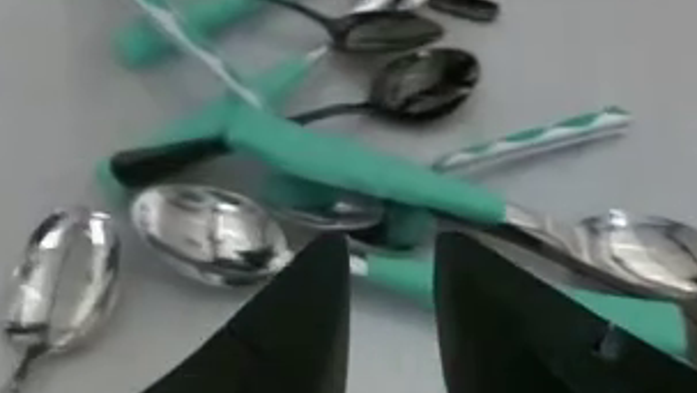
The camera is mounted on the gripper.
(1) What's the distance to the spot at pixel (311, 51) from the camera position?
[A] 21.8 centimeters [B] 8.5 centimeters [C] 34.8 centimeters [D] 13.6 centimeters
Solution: [C]
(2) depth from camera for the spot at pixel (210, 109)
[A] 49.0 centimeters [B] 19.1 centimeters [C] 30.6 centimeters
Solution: [C]
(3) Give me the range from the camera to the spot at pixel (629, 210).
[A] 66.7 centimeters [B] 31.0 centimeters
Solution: [B]
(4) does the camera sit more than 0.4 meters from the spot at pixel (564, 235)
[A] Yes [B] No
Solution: [B]
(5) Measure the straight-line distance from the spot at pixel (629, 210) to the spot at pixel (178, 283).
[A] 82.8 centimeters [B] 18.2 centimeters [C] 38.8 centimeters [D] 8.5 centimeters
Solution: [B]
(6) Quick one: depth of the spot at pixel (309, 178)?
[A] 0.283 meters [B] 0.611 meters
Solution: [A]
